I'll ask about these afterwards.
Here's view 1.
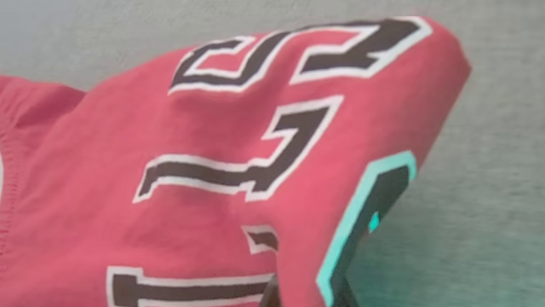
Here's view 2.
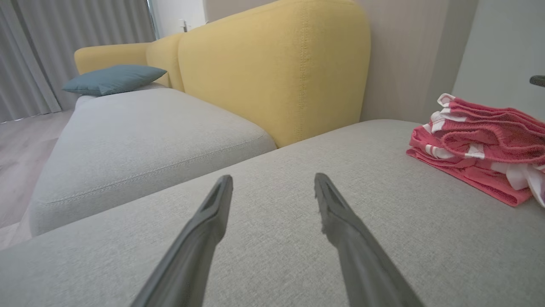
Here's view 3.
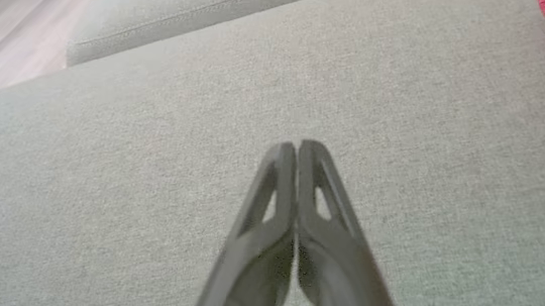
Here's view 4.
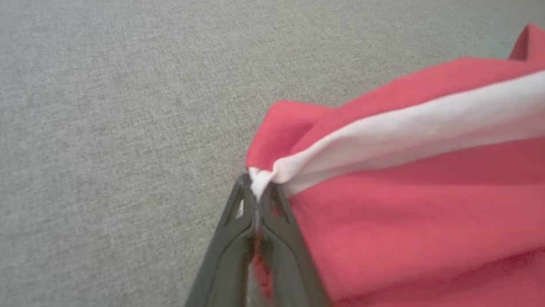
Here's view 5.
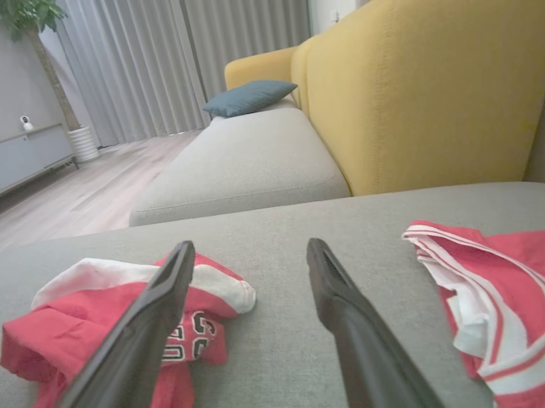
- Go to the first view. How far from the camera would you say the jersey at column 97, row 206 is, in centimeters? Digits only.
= 13.4
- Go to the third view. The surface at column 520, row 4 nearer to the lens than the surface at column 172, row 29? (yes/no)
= yes
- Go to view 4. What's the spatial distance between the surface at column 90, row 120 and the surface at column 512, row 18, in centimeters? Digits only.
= 36.6
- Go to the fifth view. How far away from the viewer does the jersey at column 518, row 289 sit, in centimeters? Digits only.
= 20.8
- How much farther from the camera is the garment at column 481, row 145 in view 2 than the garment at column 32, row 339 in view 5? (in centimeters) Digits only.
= 9.4
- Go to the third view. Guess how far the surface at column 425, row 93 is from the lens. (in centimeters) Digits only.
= 28.5
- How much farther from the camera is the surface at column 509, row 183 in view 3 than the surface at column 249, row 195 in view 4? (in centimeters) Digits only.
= 13.6
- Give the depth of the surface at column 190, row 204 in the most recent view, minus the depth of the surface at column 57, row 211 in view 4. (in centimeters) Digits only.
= 55.6
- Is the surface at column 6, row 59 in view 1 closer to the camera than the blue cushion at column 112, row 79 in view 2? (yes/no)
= yes
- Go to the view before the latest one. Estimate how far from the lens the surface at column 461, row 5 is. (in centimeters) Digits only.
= 26.6
